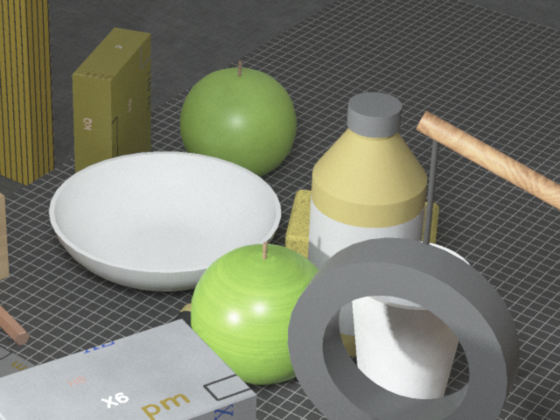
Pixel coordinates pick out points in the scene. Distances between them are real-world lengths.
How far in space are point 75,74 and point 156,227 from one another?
111 mm

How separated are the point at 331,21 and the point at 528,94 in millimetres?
190

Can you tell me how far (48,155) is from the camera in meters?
2.36

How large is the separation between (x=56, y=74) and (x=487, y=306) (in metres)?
1.92

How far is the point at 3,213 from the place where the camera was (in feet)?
3.39

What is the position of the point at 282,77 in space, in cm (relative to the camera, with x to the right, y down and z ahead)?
(0.2, -10.2, 130.4)

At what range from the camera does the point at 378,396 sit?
2.849 feet

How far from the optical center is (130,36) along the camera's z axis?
1.15m

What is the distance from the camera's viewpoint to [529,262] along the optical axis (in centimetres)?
109.4

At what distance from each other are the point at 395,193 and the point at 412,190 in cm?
1.2

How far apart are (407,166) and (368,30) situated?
444 millimetres

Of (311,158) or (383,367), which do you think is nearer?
(383,367)

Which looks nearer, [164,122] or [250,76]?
[250,76]

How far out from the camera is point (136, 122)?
115.8cm

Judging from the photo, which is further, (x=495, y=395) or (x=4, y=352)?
(x=4, y=352)

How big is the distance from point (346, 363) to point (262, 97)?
0.31 metres

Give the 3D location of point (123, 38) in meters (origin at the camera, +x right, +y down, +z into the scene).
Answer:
(-0.105, -0.115, 1.143)

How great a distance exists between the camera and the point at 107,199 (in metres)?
1.11

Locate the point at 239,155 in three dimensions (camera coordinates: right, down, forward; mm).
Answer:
(-27, -36, 1129)

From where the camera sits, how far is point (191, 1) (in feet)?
9.54

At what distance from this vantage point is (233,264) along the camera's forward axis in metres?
0.95

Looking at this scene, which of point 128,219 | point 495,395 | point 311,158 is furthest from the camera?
point 311,158

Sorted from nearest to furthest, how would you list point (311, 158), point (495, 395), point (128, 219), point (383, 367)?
point (495, 395), point (383, 367), point (128, 219), point (311, 158)
